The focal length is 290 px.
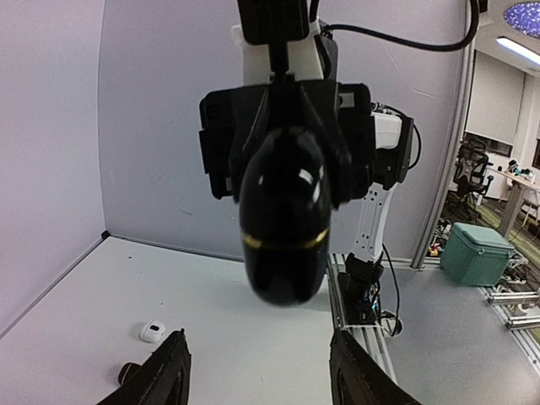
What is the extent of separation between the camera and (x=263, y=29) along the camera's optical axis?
13.0 cm

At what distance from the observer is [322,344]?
1.815ft

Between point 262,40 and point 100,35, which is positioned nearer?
point 262,40

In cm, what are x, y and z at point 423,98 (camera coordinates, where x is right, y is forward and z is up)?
(44.8, 67.5, 27.5)

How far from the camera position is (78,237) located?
2.404ft

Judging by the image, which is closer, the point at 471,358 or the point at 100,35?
the point at 471,358

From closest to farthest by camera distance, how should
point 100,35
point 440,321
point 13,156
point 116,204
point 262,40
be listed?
point 262,40
point 13,156
point 440,321
point 100,35
point 116,204

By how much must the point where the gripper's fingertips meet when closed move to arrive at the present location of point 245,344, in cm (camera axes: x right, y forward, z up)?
(-3.4, 44.6, -25.0)

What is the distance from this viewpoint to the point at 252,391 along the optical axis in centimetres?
43.4

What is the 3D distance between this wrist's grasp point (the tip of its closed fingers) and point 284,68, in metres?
0.137

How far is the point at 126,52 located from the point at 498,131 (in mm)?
6095

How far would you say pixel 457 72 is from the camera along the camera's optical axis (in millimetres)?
631

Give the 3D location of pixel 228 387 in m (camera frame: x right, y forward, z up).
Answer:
(-0.060, 0.436, -0.341)

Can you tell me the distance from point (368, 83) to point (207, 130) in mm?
662

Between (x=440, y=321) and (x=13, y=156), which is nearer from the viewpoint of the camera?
(x=13, y=156)

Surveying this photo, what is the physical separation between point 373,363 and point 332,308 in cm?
65.5

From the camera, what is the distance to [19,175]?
47.7 cm

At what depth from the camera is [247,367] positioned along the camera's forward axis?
48.6 centimetres

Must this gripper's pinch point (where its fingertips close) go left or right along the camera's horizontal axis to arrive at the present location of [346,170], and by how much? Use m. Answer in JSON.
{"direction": "right", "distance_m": 0.025}

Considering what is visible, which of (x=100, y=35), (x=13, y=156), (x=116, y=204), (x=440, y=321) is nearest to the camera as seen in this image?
(x=13, y=156)

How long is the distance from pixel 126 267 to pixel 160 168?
11.96 inches

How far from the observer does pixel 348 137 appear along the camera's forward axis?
16.1cm

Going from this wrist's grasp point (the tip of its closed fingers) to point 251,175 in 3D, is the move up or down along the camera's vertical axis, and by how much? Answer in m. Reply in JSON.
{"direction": "up", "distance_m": 0.058}

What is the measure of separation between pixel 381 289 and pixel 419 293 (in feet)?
0.415

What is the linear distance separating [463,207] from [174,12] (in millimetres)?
4679

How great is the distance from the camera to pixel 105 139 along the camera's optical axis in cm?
78.2

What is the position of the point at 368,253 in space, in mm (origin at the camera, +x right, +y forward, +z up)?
(234, 594, -123)
